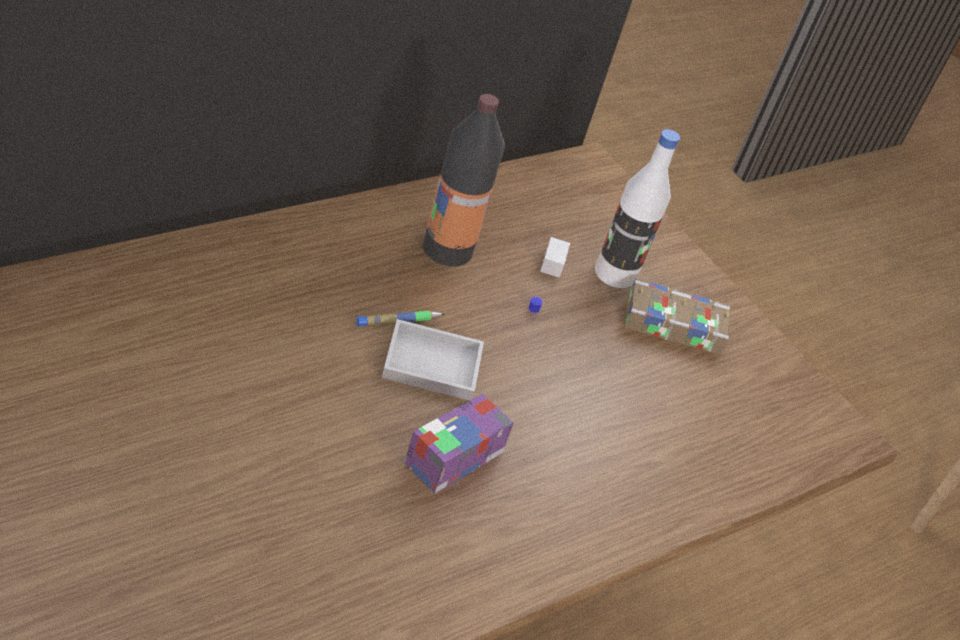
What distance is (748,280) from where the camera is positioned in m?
3.39

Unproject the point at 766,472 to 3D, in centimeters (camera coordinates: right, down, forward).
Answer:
(44.4, 23.6, 204.4)

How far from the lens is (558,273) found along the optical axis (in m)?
2.26

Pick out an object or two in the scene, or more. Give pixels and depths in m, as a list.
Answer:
- box [458, 442]: 1.849 m

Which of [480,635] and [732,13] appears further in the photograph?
[732,13]

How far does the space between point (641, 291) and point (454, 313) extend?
327 mm

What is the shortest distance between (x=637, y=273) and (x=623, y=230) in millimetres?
104

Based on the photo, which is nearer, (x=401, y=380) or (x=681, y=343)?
(x=401, y=380)

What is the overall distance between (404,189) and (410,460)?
25.20 inches

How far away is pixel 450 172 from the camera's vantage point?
2.11m

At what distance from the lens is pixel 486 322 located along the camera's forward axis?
2.15m

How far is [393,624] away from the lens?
5.556ft

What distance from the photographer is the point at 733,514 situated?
196.5cm

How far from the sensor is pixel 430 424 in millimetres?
1861

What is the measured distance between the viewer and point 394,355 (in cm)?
203.9

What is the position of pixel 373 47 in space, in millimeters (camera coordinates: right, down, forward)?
(-174, -446, 2161)

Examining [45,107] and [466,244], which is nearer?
[45,107]

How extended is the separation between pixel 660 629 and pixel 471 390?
0.81m
